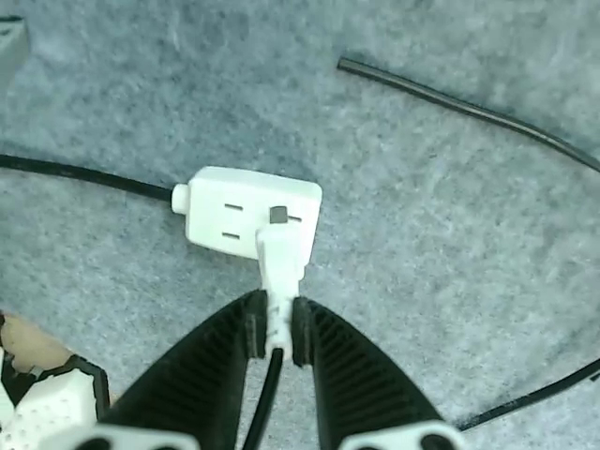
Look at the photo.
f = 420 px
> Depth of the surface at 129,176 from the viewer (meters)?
Approximately 0.167 meters.
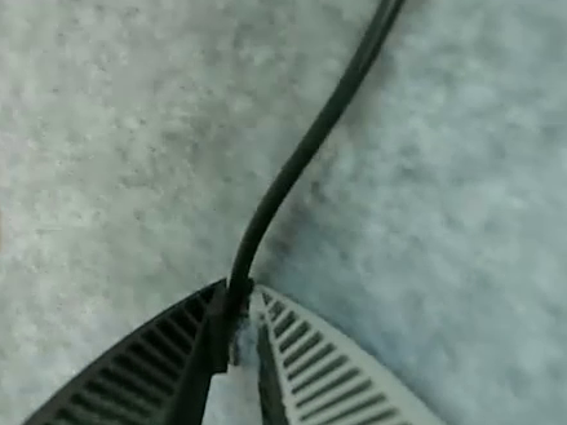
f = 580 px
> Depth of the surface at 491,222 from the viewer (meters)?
Approximately 0.097 meters.
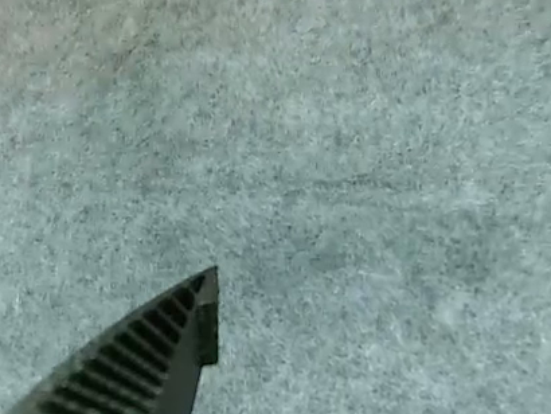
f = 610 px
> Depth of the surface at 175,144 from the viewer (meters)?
Approximately 0.228 meters.
